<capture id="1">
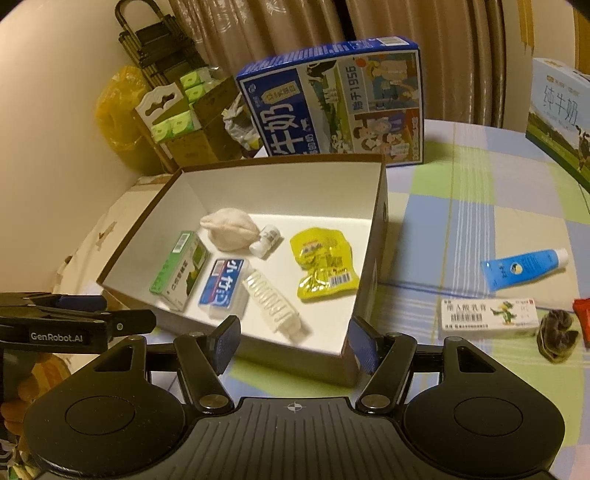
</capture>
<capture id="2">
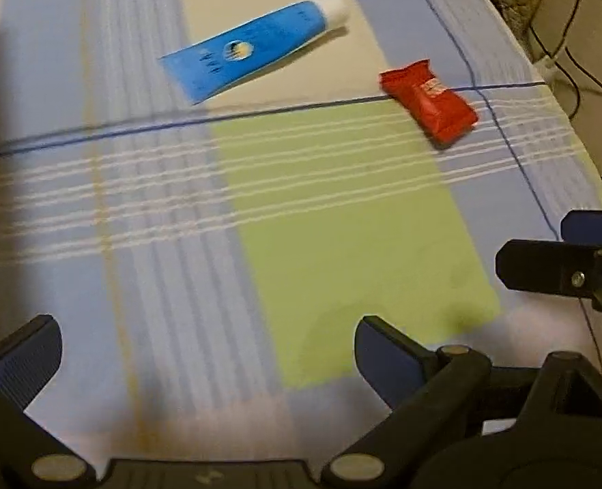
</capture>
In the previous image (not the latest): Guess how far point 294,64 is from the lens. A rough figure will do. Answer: The camera is separated from point 294,64 by 33 centimetres.
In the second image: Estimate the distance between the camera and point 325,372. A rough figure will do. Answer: Point 325,372 is at a depth of 27 centimetres.
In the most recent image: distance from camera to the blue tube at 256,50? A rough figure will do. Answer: The blue tube at 256,50 appears at a camera distance of 34 centimetres.
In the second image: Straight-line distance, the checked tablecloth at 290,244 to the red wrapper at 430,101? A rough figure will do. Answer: The distance from the checked tablecloth at 290,244 to the red wrapper at 430,101 is 15 centimetres.
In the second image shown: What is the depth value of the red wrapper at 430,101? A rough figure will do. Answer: The camera's distance to the red wrapper at 430,101 comes out to 34 centimetres.
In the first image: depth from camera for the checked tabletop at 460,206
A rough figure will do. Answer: The checked tabletop at 460,206 appears at a camera distance of 37 centimetres.
